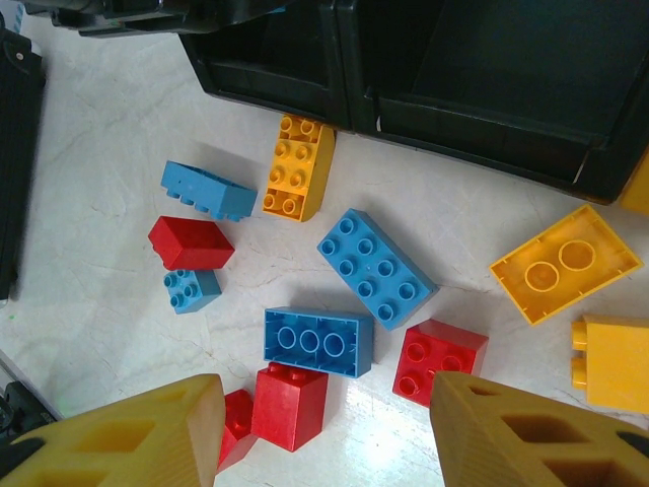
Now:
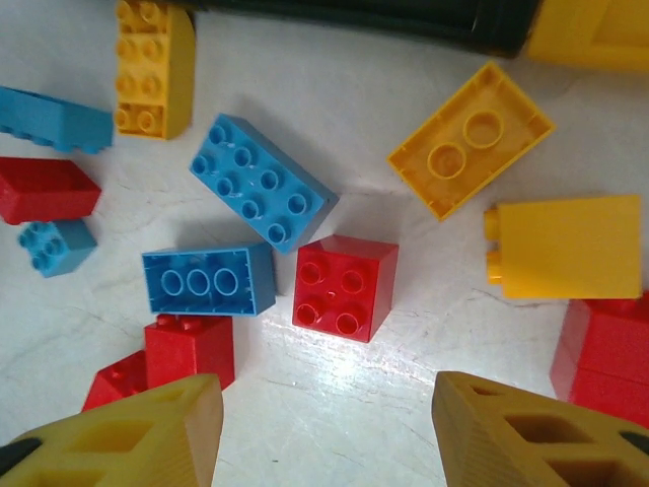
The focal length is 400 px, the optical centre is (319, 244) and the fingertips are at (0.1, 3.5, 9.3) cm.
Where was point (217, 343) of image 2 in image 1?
[316, 396]
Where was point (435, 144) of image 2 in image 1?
[533, 261]
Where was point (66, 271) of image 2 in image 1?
[192, 310]
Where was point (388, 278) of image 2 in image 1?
[478, 366]
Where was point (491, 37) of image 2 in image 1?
[589, 189]
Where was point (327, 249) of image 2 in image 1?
[430, 333]
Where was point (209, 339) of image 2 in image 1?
[310, 391]
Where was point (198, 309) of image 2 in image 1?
[304, 364]
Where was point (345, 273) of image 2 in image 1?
[446, 357]
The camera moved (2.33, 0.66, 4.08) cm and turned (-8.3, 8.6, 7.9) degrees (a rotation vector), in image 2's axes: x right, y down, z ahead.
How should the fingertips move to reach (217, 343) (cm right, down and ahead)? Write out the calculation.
Match in image 1: (316, 396)
Lens distortion: small
With the camera's turn undone = (316, 396) rotated by (8.3, -8.6, -7.9) degrees = (273, 337)
Shift in x = 273 - 217 = 56 px
Pixels from centre = 273 - 319 = -46 px
Depth = (focal length * move right - pixels from centre * move ahead) / shift = (400 * 2.33 - (-46) * 4.08) / 56 = (932 - (-187.68)) / 56 = 1119.68 / 56 = 20.0 cm
Right of the camera = (x - centre x) * depth / focal length = (217 - 319) * 20.0 / 400 = -5.1 cm
Down from the camera = (y - centre y) * depth / focal length = (343 - 244) * 20.0 / 400 = 5.0 cm
Offset = (right, down, depth) - fingertips = (-5.1, 5.0, 20.0) - (0.1, 3.5, 9.3) = (-5.2, 1.5, 10.7) cm
Would closing now pinch that exact spot? no
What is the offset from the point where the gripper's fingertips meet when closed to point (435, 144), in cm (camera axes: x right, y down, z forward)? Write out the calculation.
Match in image 1: (533, 261)
Lens distortion: small
With the camera's turn undone = (533, 261) rotated by (8.3, -8.6, -7.9) degrees = (459, 180)
Shift in y = 180 - 144 = 36 px
Pixels from centre = 180 - 244 = -64 px
Depth = (focal length * move down - pixels from centre * move ahead) / shift = (400 * 0.66 - (-64) * 4.08) / 36 = (264 - (-261.12)) / 36 = 525.12 / 36 = 14.6 cm
Right of the camera = (x - centre x) * depth / focal length = (435 - 319) * 14.6 / 400 = 4.2 cm
Down from the camera = (y - centre y) * depth / focal length = (144 - 244) * 14.6 / 400 = -3.6 cm
Offset = (right, down, depth) - fingertips = (4.2, -3.6, 14.6) - (0.1, 3.5, 9.3) = (4.1, -7.1, 5.3) cm
Would closing now pinch that exact spot? no
